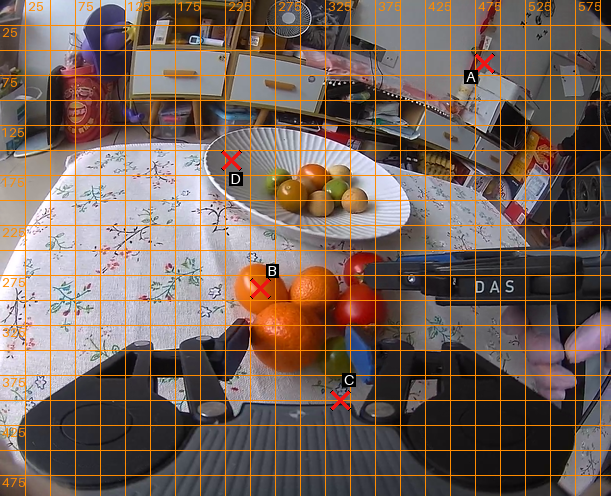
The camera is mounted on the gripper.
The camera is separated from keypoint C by 16 cm.
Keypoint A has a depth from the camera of 117 cm.
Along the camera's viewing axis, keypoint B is 18 cm out.
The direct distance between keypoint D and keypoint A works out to 193 cm.
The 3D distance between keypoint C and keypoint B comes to 9 cm.
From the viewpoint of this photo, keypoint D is 26 cm away.
